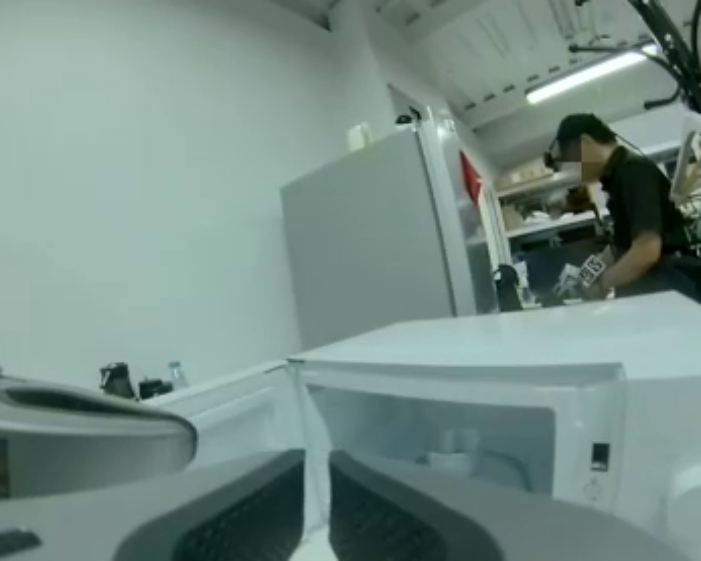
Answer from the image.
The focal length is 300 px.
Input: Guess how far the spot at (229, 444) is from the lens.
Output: 0.288 meters
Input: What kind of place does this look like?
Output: It looks like an indoor workshop or lab with white walls and shelves.
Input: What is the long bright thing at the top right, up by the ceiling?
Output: A fluorescent light fixture
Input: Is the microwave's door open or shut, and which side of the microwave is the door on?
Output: The door is open, swung out to the left side of the microwave.
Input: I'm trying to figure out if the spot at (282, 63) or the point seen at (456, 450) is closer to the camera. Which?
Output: The point seen at (456, 450)
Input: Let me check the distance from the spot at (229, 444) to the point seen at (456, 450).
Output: 0.261 meters
